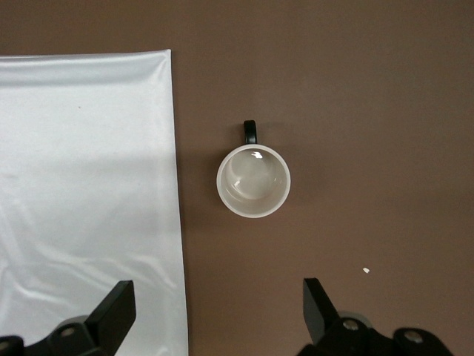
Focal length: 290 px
What's the lateral misalignment of the mug relative to the jaws, in centimeters? Reply in plain English.
I'd say 3.8 cm right.
Quick one: fingertip distance to the black loop handle, in centimeters? Reply in plain English.
I estimate 28.3 cm.
Along the direction of approach, how far does the mug lie ahead of the tips, in centimeters? Reply in plain English.
29.3 cm along the approach axis.
wrist view, how much up or down to line the jaws with the mug, in centimeters? Reply in plain English.
Target offset 2.1 cm up.
